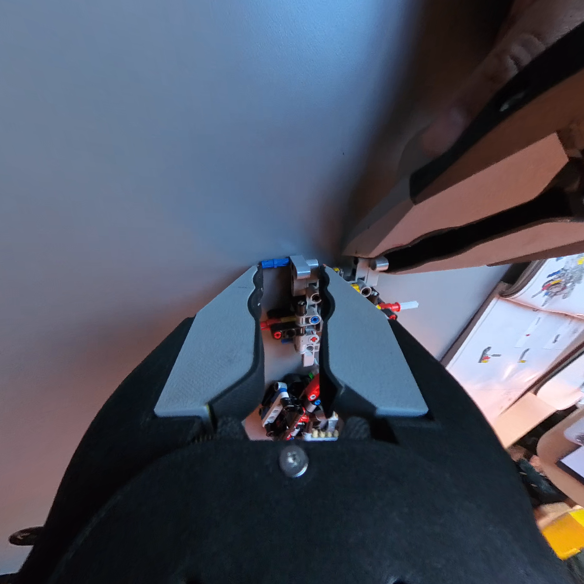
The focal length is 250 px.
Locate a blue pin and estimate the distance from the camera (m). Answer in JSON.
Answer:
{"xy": [275, 262], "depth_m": 0.148}

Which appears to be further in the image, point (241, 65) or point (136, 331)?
point (136, 331)

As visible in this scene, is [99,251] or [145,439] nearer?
[145,439]

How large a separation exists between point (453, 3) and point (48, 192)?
0.662 feet

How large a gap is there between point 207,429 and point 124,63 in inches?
5.32

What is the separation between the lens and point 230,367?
0.07 meters

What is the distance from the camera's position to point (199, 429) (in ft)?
0.20

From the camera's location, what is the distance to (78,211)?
0.375 feet

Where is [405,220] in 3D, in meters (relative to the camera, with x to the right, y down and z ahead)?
(0.050, -0.032, 0.107)

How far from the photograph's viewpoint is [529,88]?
0.06 meters

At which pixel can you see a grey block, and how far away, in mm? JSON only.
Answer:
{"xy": [305, 268], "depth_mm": 138}

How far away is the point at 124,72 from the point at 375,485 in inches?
6.12

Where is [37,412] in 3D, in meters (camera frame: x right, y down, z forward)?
(-0.168, 0.080, 0.162)

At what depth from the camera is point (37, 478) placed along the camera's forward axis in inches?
7.53

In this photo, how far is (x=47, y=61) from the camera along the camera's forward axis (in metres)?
0.09

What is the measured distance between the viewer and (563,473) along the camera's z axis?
0.32 metres

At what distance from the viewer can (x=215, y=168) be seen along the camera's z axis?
0.395 ft

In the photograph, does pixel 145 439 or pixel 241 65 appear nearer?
pixel 145 439

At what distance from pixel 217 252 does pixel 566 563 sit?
223.1 cm
